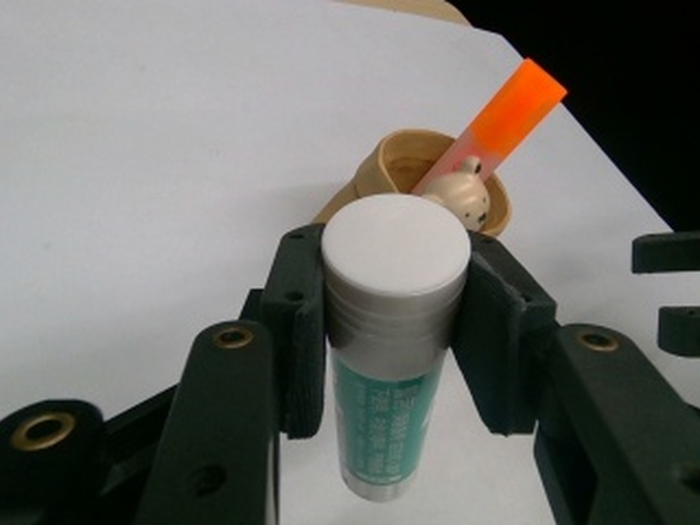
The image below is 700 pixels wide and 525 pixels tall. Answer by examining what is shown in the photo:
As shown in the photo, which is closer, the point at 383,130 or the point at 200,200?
the point at 200,200

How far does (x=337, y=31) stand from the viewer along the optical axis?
1.366 ft

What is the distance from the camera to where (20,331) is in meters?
0.18

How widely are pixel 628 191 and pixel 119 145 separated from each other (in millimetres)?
497

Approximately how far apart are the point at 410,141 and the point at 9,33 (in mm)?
224

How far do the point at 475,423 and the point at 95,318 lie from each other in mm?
189

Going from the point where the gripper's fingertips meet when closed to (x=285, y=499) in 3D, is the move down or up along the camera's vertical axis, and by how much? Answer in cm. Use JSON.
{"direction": "down", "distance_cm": 9.2}

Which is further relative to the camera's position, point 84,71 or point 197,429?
point 84,71

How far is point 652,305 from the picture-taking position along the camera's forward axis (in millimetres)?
396

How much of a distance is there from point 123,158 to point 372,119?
0.19m

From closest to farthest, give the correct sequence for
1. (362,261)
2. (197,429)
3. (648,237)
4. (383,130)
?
(197,429) < (362,261) < (648,237) < (383,130)

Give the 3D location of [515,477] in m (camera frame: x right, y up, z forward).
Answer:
(0.084, -0.110, 0.241)

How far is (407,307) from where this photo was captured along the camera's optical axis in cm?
8.7

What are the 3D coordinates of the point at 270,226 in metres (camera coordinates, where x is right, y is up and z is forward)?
(-0.044, 0.020, 0.261)

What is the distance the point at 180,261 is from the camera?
225 mm

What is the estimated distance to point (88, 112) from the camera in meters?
0.25

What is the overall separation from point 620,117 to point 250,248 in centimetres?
81.3

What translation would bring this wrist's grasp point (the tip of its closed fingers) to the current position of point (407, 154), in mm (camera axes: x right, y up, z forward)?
(19, 57, 132)

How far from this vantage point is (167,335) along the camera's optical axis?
0.667ft

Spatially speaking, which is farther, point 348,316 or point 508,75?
point 508,75

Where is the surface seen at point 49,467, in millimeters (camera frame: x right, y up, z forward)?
(-33, -22, 52)

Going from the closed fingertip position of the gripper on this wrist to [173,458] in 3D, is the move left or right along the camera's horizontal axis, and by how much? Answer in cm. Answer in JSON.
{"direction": "left", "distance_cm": 3.0}

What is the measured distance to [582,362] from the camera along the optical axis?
6.6cm

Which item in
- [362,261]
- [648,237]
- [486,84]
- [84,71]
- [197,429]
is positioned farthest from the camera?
[486,84]

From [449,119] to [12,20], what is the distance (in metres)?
0.32

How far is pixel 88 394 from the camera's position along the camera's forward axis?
17.8 cm

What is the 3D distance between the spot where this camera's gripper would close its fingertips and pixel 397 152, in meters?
0.14
